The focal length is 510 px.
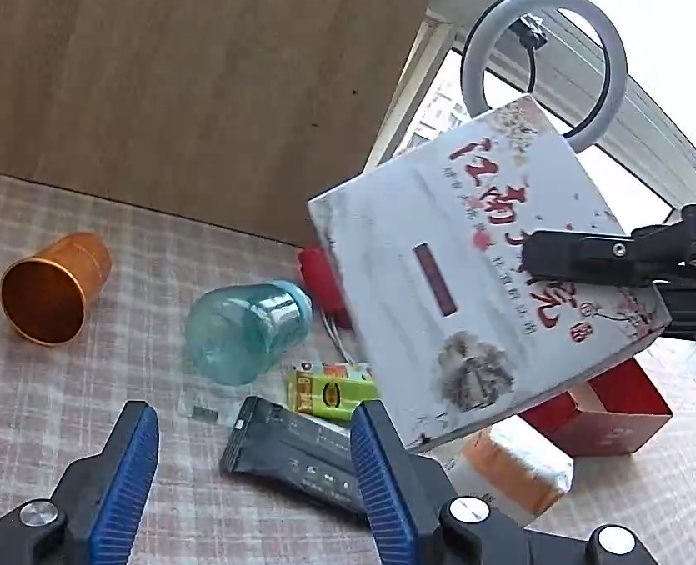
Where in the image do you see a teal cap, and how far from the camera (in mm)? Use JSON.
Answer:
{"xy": [300, 301], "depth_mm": 440}

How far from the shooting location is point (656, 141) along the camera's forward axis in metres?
0.86

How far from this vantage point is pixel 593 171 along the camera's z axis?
3.143ft

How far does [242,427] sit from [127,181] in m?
0.32

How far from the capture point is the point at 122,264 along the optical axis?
1.472 ft

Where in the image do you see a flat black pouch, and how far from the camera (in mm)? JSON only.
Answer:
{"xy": [299, 456], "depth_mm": 363}

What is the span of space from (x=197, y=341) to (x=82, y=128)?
281 millimetres

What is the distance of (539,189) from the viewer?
199 millimetres

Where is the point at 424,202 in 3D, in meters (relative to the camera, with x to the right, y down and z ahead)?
(0.032, -0.033, 0.210)

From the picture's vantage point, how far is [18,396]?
11.32 inches

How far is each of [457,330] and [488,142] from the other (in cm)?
8.4

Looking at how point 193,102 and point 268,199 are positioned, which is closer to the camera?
point 193,102

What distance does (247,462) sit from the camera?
13.46 inches

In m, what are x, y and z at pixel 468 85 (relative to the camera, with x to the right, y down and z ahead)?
(0.161, -0.248, 0.608)

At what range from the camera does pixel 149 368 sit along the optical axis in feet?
1.22

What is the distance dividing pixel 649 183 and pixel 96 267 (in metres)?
1.12

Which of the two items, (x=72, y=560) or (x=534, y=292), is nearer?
(x=72, y=560)

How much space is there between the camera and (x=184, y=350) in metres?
0.41

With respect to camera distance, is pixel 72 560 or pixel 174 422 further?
pixel 174 422
